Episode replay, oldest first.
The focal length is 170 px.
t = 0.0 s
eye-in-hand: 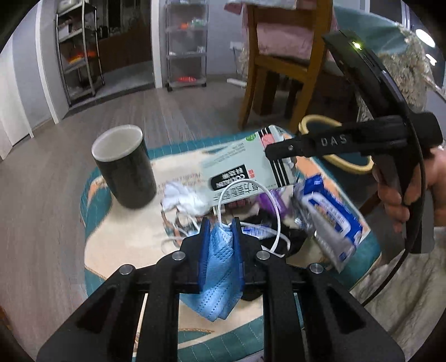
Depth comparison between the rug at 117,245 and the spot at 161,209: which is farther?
The spot at 161,209.
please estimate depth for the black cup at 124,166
19.6 centimetres.
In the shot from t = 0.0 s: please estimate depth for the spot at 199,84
133.9 centimetres.
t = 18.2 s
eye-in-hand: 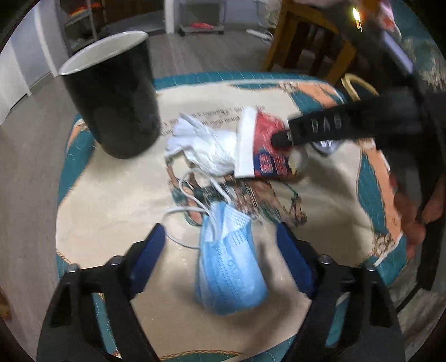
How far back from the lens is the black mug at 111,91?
9.3 centimetres.
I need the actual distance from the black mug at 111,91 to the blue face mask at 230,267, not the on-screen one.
15.1 centimetres.
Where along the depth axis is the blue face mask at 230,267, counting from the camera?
10.7 centimetres.
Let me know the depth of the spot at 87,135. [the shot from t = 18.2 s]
16.9 centimetres.
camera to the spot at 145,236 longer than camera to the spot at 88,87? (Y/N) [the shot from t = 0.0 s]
N.
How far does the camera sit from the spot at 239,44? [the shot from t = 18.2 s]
87.3 centimetres.
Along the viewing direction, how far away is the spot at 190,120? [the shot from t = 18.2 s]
18.7 centimetres.
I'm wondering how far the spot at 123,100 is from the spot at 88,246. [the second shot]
13.3 centimetres.
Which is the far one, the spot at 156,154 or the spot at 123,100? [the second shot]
The spot at 156,154.
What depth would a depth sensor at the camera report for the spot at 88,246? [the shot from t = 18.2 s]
11.6 centimetres.
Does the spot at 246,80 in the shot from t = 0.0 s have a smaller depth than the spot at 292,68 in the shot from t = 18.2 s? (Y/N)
N.
